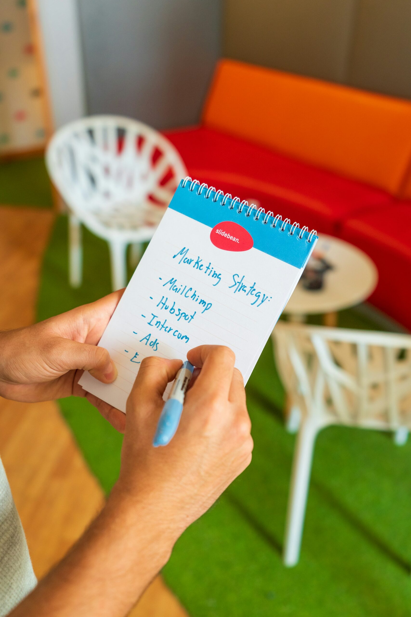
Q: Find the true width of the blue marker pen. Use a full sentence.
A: Side to side, the width of the blue marker pen is about 1.6 cm.
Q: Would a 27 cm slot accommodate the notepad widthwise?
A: Yes
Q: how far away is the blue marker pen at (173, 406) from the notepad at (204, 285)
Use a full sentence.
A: Between the notepad at (204, 285) and the blue marker pen at (173, 406), the distance is 14.4 cm.
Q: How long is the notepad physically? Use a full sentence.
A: The actual length of the notepad is close to 25.2 cm.
